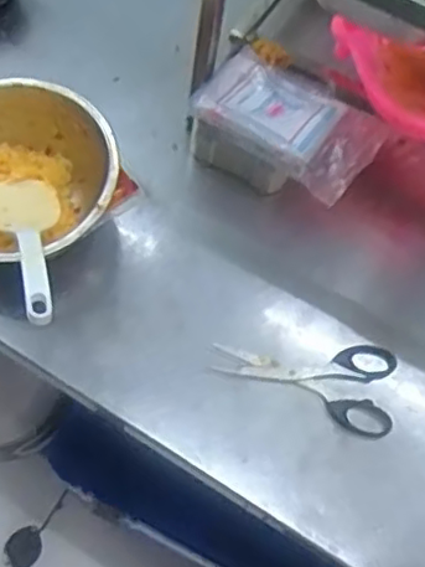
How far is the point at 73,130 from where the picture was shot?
652mm

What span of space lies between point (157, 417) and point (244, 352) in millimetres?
92

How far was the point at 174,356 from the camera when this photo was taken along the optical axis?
1.996ft

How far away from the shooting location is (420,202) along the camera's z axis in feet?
2.62

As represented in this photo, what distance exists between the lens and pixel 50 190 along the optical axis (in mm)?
635

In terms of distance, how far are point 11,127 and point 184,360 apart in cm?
25.8

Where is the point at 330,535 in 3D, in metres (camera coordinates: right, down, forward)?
(0.089, 0.192, 0.567)

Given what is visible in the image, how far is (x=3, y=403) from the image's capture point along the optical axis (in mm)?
1038

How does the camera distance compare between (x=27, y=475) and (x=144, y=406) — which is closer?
(x=144, y=406)

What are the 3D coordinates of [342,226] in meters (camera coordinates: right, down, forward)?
(0.131, -0.058, 0.761)

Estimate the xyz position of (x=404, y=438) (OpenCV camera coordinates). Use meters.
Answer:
(0.152, 0.124, 0.598)

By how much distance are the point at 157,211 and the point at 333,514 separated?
0.30 metres

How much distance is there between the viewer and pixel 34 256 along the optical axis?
21.37 inches

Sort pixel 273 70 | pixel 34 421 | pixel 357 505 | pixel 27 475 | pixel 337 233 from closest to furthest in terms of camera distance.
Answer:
pixel 357 505
pixel 273 70
pixel 337 233
pixel 34 421
pixel 27 475

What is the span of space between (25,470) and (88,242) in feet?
2.69

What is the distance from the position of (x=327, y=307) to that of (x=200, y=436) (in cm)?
18.0

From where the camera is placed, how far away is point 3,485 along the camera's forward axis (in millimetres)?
1332

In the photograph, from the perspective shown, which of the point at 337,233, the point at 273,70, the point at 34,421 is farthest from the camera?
the point at 34,421

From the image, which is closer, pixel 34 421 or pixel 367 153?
pixel 367 153

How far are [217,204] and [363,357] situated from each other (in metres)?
0.20

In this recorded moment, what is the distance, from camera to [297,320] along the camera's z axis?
2.124ft

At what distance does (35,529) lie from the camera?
1327 millimetres

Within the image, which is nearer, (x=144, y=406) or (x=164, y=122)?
(x=144, y=406)
